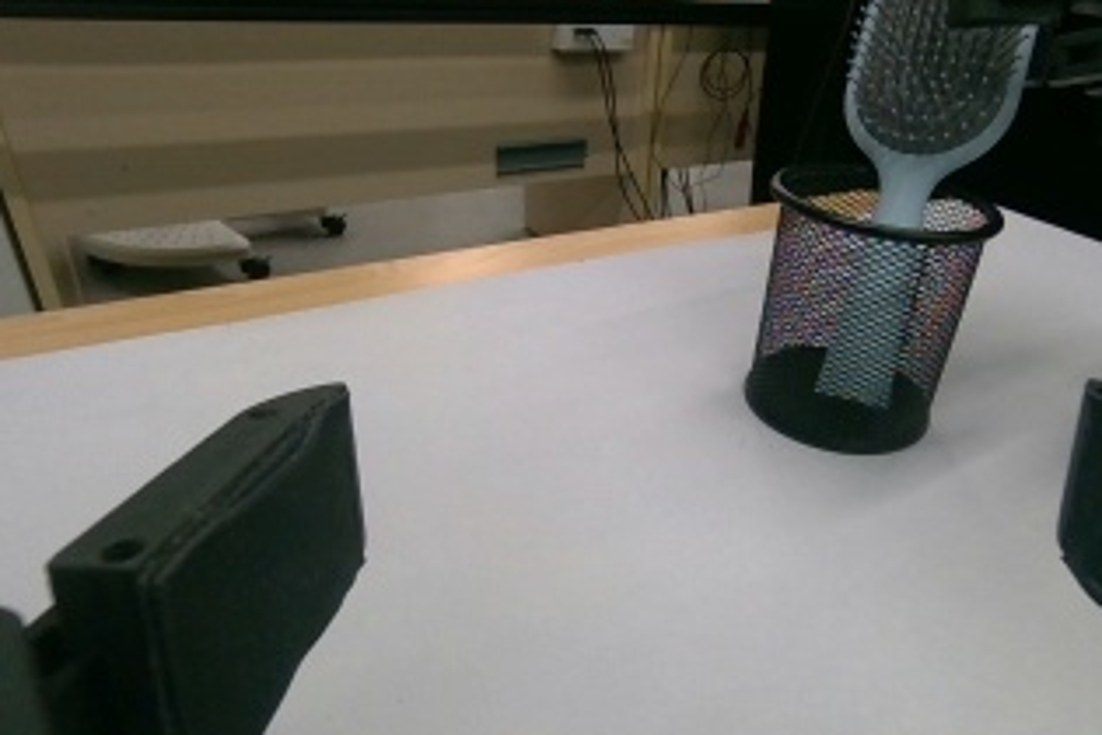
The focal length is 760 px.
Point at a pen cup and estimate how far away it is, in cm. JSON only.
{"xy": [869, 281], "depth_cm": 27.8}
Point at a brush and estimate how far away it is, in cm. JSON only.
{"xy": [939, 78], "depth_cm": 30.9}
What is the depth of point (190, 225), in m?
1.80
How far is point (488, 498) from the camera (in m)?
0.27
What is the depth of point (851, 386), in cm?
30.2
